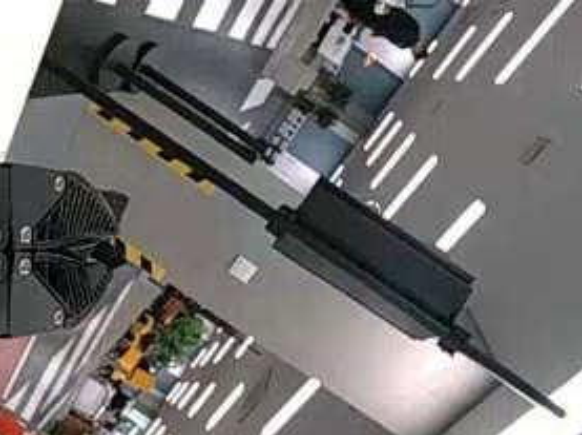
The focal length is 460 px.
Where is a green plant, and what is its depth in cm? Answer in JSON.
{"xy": [177, 337], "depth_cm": 844.6}
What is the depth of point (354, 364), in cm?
259.4
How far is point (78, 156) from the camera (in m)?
2.456
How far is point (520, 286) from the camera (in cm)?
288.7
